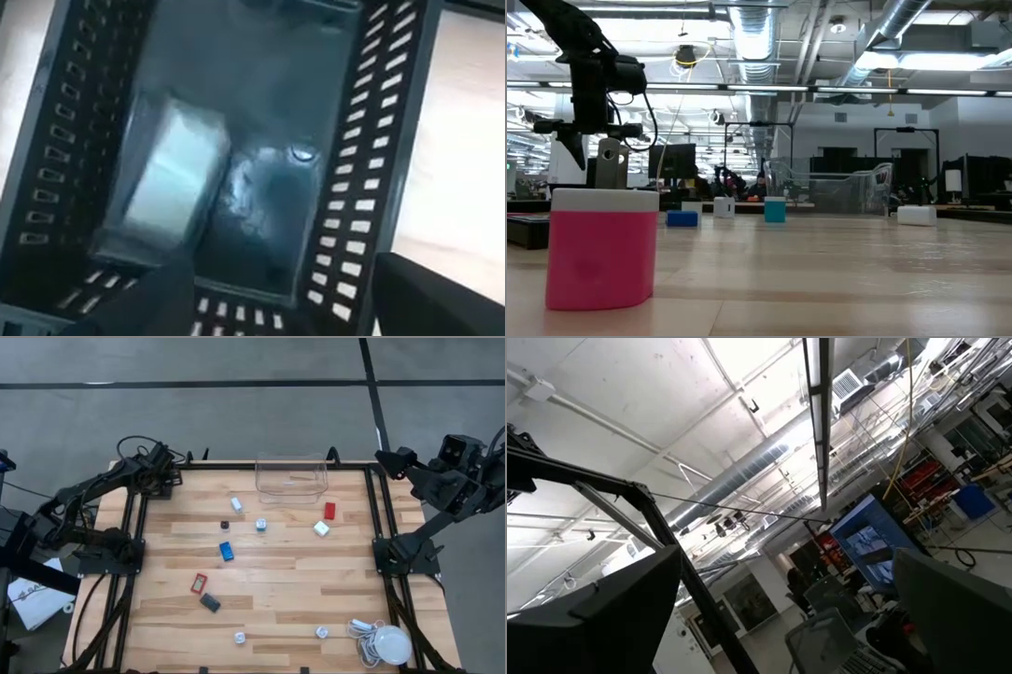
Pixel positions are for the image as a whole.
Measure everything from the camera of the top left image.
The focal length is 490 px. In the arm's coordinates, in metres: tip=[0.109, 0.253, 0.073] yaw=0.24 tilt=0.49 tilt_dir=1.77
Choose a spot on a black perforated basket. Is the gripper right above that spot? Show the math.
Black perforated basket: at (364, 142)
Spot straight below the gripper: (267, 269)
Gap right in the image ≈ 0.031 m
Gap up in the image ≈ 0.044 m
Image right, in the arm's axes = (cos(yaw), sin(yaw)) = (cos(0.24), sin(0.24)) = (0.971, 0.238)
Image up, in the arm's axes = (-sin(yaw), cos(yaw)) = (-0.238, 0.971)
Move = gap right · image right + gap up · image up = 0.031 · (0.971, 0.238) + 0.044 · (-0.238, 0.971) = (0.020, 0.050) m
Goal = tip + move = (0.109, 0.253) + (0.020, 0.050) = (0.129, 0.303) m
Length of the move = √(0.020² + 0.050²) = 0.054 m
Lined up (within 0.02 m)? 0.054 ≥ 0.02, so no
